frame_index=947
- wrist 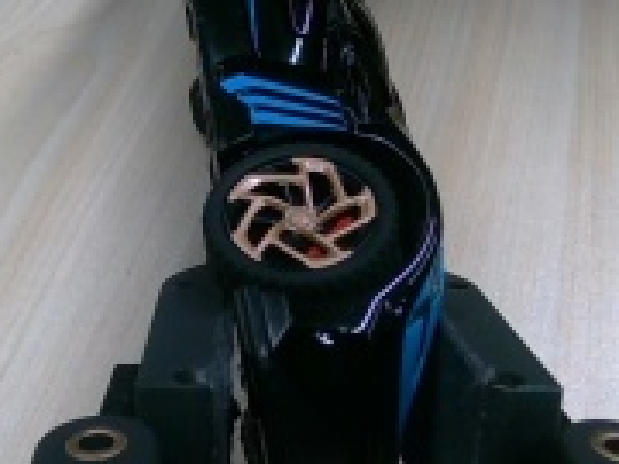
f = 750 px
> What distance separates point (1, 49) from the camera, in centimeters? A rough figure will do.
It's about 21 cm away.
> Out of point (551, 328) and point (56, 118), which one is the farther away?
I'd go with point (56, 118).
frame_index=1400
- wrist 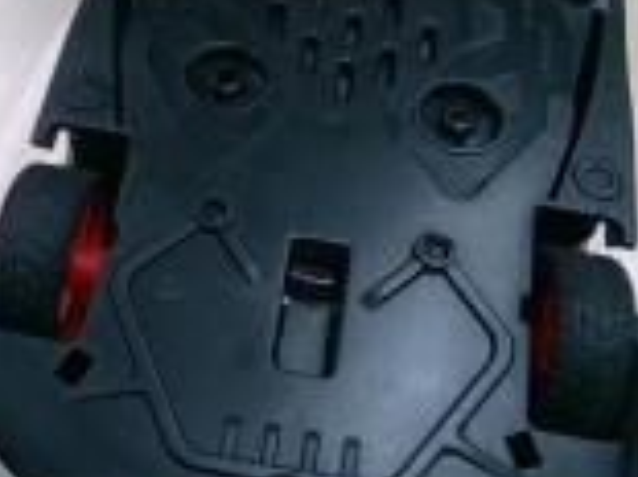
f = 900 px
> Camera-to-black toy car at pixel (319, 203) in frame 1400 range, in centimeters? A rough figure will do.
I'd estimate 9 cm.
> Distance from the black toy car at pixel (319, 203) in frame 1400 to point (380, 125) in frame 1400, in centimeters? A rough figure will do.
1 cm
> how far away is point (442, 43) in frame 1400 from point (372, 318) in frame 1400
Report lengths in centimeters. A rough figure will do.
Just about 3 cm.
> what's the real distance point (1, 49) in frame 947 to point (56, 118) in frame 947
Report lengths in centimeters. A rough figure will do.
About 4 cm apart.
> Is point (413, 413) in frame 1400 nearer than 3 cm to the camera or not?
No
